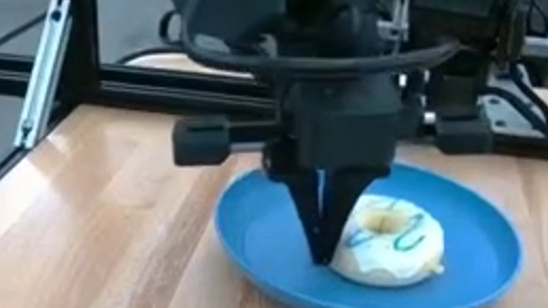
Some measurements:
Prompt: What's the z-distance of the spot at column 357, row 264 from the camera?
Response: Approx. 427 mm.

Prompt: Estimate the true distance between the spot at column 340, row 251 and the spot at column 328, row 253.
Response: Approx. 10 mm.

Prompt: Estimate the distance between the camera and the spot at column 340, row 251.
Response: Approx. 437 mm.

Prompt: Say the depth of the spot at column 100, row 137.
Response: Approx. 628 mm.

Prompt: I want to know how far the spot at column 9, row 258 is from the camera.
Response: Approx. 442 mm.

